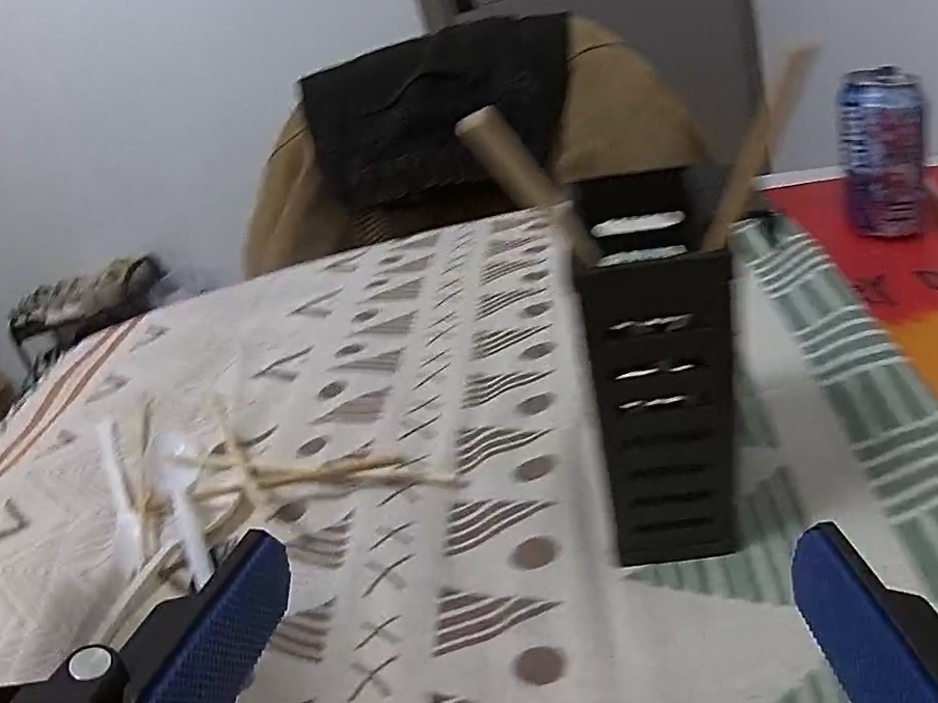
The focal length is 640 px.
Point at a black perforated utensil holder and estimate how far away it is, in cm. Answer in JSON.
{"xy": [655, 317], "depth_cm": 17.0}
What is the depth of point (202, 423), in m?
0.368
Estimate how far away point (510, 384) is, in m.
0.336
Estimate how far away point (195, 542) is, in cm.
26.3
